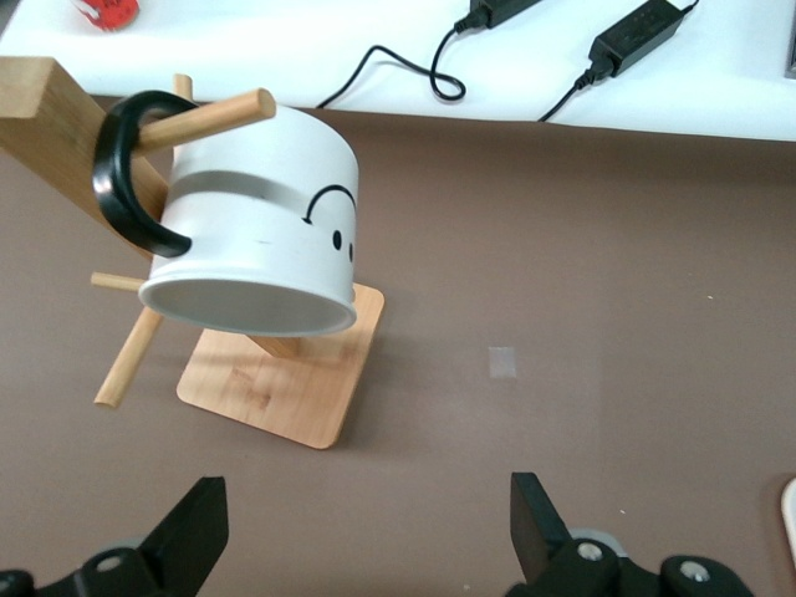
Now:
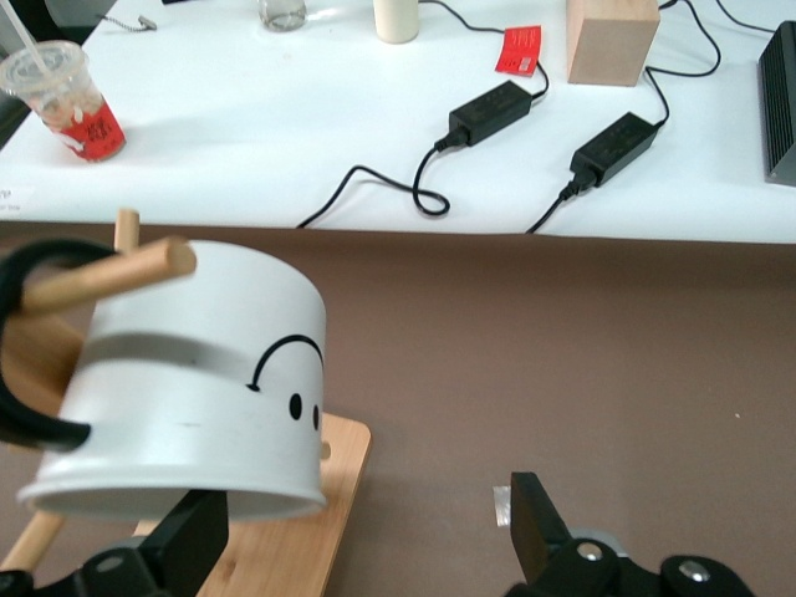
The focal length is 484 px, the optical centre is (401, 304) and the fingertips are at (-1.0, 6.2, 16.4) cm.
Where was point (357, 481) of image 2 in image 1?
[372, 338]
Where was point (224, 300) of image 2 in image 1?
[283, 150]
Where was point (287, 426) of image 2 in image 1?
[331, 253]
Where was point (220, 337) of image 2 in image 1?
[282, 179]
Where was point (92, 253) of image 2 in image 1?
[181, 105]
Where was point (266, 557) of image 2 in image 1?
[295, 394]
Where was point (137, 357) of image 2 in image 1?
[220, 190]
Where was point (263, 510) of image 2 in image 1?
[306, 326]
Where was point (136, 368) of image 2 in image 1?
[220, 198]
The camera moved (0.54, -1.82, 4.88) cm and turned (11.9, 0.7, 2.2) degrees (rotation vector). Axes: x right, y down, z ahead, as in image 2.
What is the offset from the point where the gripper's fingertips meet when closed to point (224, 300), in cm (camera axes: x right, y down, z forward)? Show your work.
In image 1: (283, 150)
Lens distortion: small
Without the rotation = (283, 150) rotated by (-11.9, -0.7, -2.2) degrees = (278, 259)
Disparity in x = 278 - 224 = 54 px
Pixels from centre = 278 - 401 = -123 px
Depth = (focal length * move right - pixels from centre * move ahead) / disparity = (484 * 0.54 - (-123) * 4.88) / 54 = (261.36 - (-600.24)) / 54 = 861.6 / 54 = 16.0 cm
Right of the camera = (x - centre x) * depth / focal length = (224 - 401) * 16.0 / 484 = -5.9 cm
Down from the camera = (y - centre y) * depth / focal length = (300 - 304) * 16.0 / 484 = -0.1 cm
From the fingertips = (right, down, depth) - fingertips = (-5.9, -0.1, 16.0) - (-1.0, 6.2, 16.4) = (-4.9, -6.3, -0.4) cm
Would closing now pinch that exact spot? no
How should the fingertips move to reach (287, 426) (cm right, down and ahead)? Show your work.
In image 1: (331, 253)
Lens distortion: small
Without the rotation = (331, 253) rotated by (-11.9, -0.7, -2.2) degrees = (325, 357)
Disparity in y = 357 - 426 = -69 px
Pixels from centre = 357 - 304 = 53 px
Depth = (focal length * move down - pixels from centre * move ahead) / disparity = (484 * (-1.82) - 53 * 4.88) / (-69) = (-880.88 - 258.64) / (-69) = -1139.52 / (-69) = 16.5 cm
Right of the camera = (x - centre x) * depth / focal length = (287 - 401) * 16.5 / 484 = -3.9 cm
Down from the camera = (y - centre y) * depth / focal length = (426 - 304) * 16.5 / 484 = 4.2 cm
From the fingertips = (right, down, depth) - fingertips = (-3.9, 4.2, 16.5) - (-1.0, 6.2, 16.4) = (-2.9, -2.0, 0.1) cm
Would closing now pinch that exact spot? no
